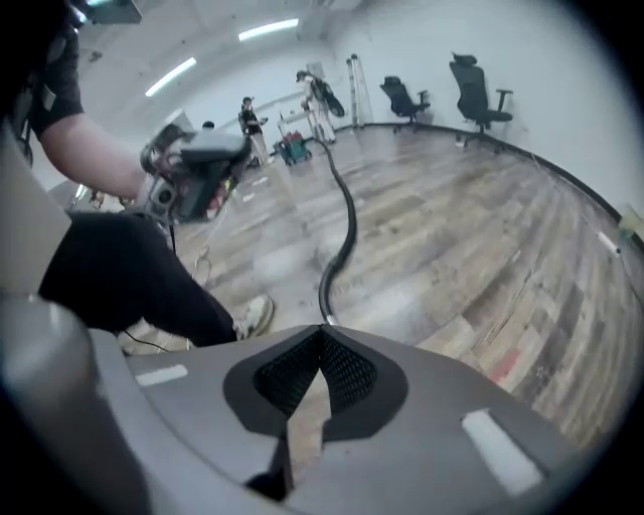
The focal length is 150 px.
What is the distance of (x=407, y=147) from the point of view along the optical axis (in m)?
1.427

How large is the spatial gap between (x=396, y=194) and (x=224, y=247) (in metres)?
1.249

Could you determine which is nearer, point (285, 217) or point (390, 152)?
point (285, 217)

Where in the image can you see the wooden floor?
[483, 232]

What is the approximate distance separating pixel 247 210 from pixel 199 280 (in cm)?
82.3

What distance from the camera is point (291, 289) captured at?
23.98 inches

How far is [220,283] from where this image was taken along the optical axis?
772 millimetres

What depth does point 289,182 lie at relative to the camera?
5.244 ft

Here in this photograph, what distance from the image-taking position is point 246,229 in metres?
1.119

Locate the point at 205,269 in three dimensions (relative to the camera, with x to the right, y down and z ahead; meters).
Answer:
(-0.830, 0.133, 0.931)

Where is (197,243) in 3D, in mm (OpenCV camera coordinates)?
(-1291, -70, 1326)

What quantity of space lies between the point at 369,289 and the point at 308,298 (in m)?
0.228

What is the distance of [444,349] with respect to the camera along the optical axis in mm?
301

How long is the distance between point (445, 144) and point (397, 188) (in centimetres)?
138.5

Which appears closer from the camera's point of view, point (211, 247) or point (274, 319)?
point (274, 319)

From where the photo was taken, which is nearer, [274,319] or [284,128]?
[274,319]

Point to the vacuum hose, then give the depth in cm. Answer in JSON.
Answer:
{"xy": [351, 223], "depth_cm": 73.2}

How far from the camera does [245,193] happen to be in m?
1.952

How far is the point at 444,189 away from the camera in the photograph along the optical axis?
739 millimetres
